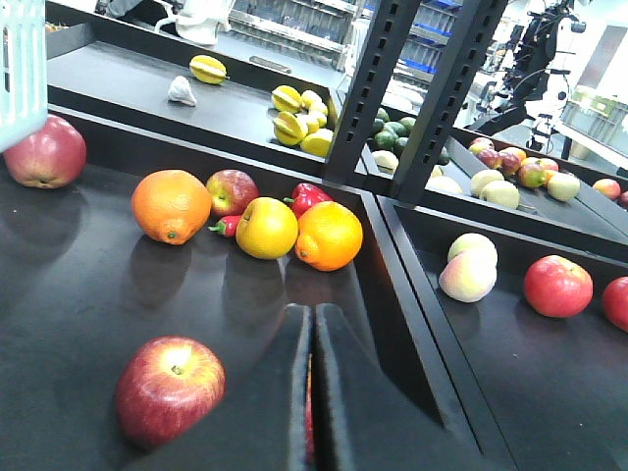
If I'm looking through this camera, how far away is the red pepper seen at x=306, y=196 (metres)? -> 0.743 m
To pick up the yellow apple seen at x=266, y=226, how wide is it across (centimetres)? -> 8.1 cm
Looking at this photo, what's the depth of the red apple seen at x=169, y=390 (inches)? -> 13.3 in
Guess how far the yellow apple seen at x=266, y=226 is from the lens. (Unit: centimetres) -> 62.3 cm
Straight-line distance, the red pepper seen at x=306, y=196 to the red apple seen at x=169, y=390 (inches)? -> 17.5 in
